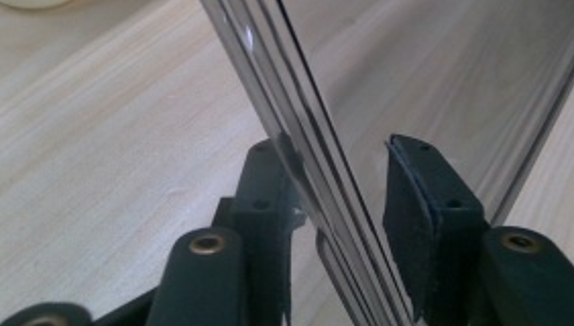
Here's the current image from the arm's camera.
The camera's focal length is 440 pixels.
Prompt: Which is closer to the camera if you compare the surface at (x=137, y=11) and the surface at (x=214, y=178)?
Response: surface at (x=214, y=178)

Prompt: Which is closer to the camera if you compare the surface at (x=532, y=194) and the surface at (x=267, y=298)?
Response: surface at (x=267, y=298)

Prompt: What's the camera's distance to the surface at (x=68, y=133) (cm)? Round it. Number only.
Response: 17

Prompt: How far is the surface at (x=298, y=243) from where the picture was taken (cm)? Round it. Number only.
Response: 16

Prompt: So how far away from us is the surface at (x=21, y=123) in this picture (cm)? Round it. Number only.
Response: 17

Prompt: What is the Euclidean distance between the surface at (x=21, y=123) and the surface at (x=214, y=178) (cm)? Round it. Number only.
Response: 8

